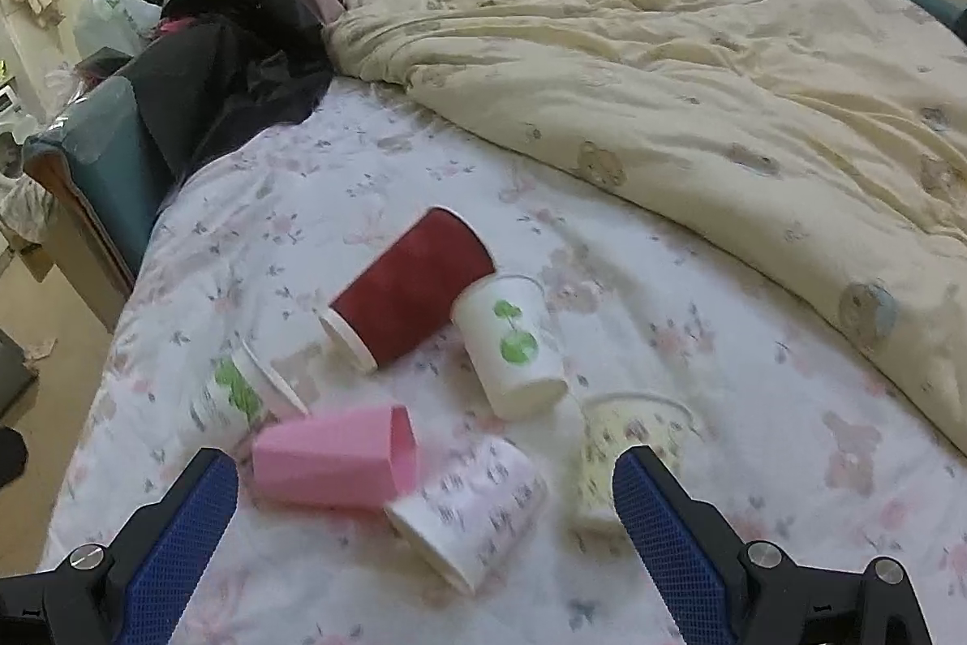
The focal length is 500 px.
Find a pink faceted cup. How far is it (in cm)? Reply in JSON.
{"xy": [336, 457], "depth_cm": 28.3}
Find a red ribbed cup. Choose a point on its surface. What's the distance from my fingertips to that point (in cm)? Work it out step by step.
Where the fingertips would meet: at (428, 453), depth ≈ 12.9 cm
Red ribbed cup: at (409, 287), depth ≈ 37.1 cm
Forward = object depth - fingertip depth = 37.1 - 12.9 = 24.2 cm
Right of the fingertips ≈ -1.2 cm
Down from the fingertips ≈ -5.7 cm
Distance = √(forward² + right² + down²) = √(24.2² + (-1.2)² + (-5.7)²) = 24.9 cm
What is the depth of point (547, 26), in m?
0.643
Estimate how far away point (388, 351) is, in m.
0.374
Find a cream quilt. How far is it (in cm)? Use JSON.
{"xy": [770, 101], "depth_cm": 42.5}
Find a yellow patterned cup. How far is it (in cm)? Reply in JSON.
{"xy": [599, 472], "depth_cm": 24.8}
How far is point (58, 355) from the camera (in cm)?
127.2
